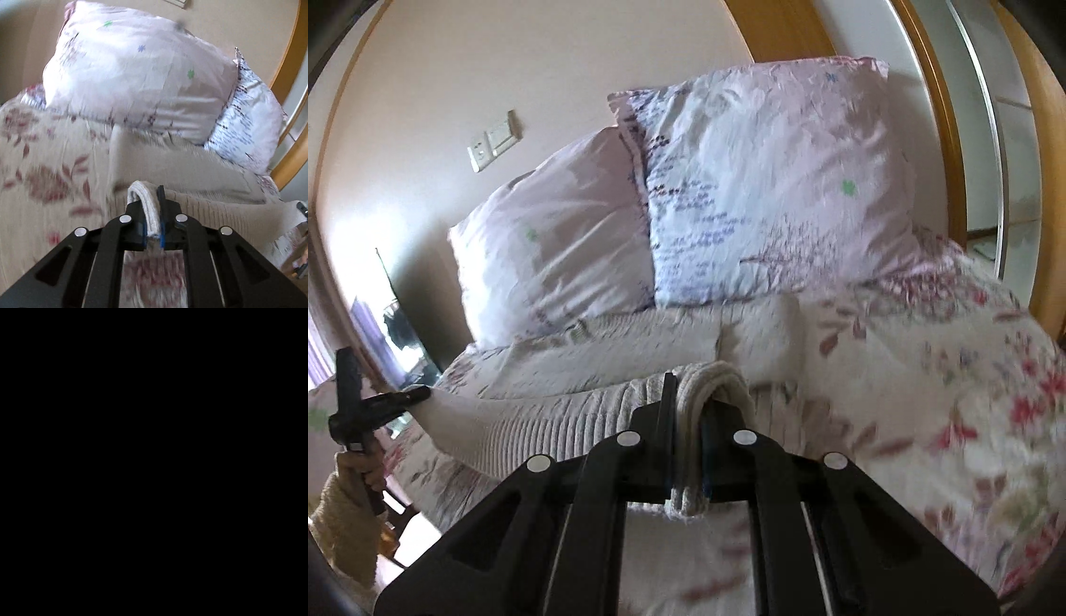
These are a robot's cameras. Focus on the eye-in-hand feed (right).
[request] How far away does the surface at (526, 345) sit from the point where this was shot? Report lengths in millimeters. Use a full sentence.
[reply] In this image, the depth of the surface at (526, 345) is roughly 528 millimeters.
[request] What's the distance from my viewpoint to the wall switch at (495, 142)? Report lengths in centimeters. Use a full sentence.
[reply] The depth of the wall switch at (495, 142) is 51.0 centimeters.
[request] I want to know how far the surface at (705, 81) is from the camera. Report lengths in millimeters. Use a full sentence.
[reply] The distance from the camera to the surface at (705, 81) is 369 millimeters.
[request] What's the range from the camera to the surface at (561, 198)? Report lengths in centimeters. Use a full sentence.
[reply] The surface at (561, 198) sits 44.0 centimeters from the camera.
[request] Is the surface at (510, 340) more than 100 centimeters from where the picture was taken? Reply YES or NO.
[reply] NO
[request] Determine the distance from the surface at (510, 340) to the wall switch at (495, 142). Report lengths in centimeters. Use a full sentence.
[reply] distance from the surface at (510, 340) to the wall switch at (495, 142) is roughly 48.1 centimeters
